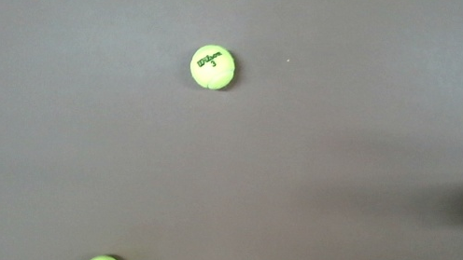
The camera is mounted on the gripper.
The real-world width of the ball at (212, 64) is close to 6.7 centimetres.
